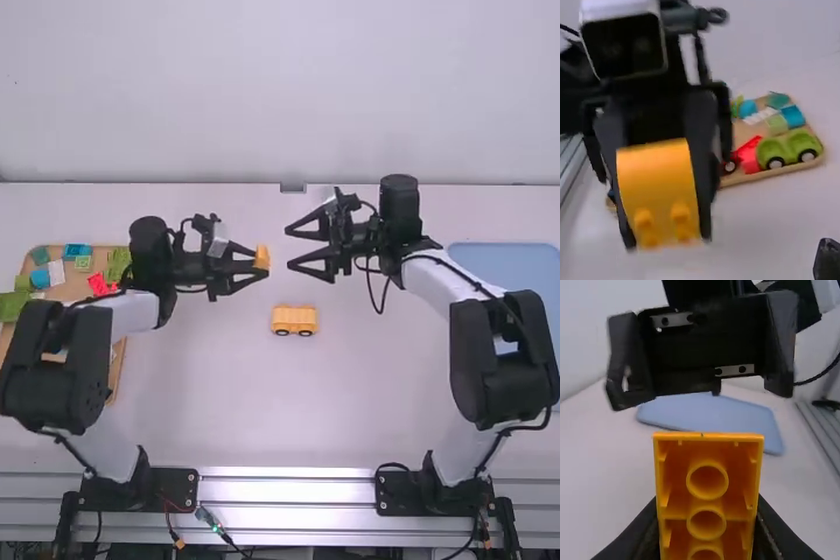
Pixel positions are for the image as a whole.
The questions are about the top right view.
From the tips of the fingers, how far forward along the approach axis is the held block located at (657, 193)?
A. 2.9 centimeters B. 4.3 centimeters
B.
